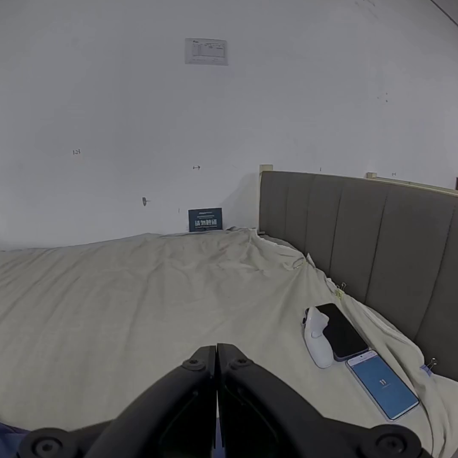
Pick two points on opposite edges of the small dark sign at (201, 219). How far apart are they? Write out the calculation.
Real size ≈ 17.4 cm
Endpoints: (189, 221), (221, 218)
Size in the image = √((221 − 189)² + (221 − 218)²) = 32 px
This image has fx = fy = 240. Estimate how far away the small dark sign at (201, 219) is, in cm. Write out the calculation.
Distance from the camera = focal length × real size ÷ size in the image = 240 × 17.4 ÷ 32 = 130.5 cm
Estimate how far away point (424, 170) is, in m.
1.545
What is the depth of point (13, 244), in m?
1.046
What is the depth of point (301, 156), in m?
1.290
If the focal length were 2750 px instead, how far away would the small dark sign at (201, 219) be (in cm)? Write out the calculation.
Distance from the camera = focal length × real size ÷ size in the image = 2750 × 17.4 ÷ 32 = 1495.3 cm
